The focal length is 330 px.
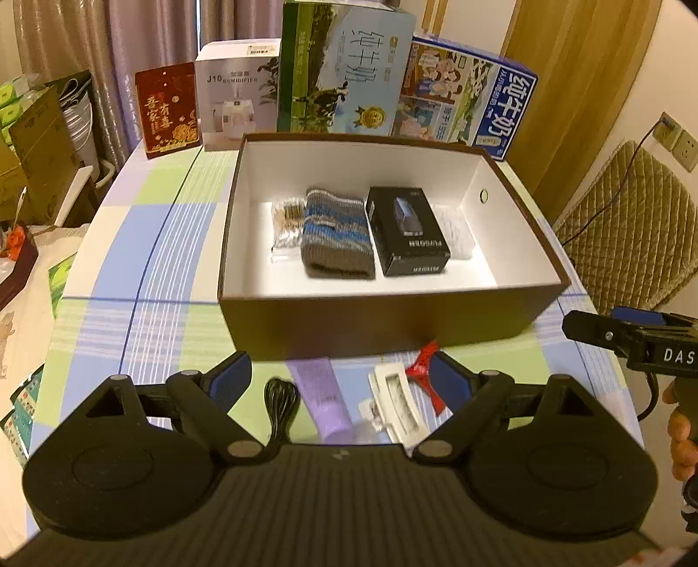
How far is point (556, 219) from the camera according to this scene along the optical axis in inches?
38.95

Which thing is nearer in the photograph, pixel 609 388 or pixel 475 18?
pixel 609 388

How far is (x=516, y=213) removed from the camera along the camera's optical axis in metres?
0.369

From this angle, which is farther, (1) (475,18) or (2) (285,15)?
(1) (475,18)

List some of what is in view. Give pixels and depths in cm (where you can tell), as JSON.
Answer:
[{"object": "purple tube", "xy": [325, 399], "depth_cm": 26.3}, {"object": "white hair clip", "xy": [399, 404], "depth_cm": 28.5}, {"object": "cotton-swab pack", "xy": [288, 229], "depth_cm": 40.6}, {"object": "red wrapped sweet", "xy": [425, 377]}, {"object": "red box", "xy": [168, 114], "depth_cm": 45.2}, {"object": "black carton", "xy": [408, 229], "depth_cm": 39.7}]

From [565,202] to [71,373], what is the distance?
52.66 inches

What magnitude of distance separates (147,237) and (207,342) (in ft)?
0.625

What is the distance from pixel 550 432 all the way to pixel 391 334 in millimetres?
243

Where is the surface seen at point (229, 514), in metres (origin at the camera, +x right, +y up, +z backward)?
(-0.018, -0.039, -0.041)

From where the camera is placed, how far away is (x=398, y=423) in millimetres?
272

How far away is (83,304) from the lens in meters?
0.318

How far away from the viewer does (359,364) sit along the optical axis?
13.12 inches

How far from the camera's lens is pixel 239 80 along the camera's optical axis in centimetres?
42.9

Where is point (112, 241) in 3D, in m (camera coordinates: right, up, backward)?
(-0.327, 0.050, -0.381)

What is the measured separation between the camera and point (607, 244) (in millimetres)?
703

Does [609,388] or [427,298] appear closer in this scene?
[427,298]

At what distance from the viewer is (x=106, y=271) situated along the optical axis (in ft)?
1.155

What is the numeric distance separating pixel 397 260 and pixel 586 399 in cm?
31.1
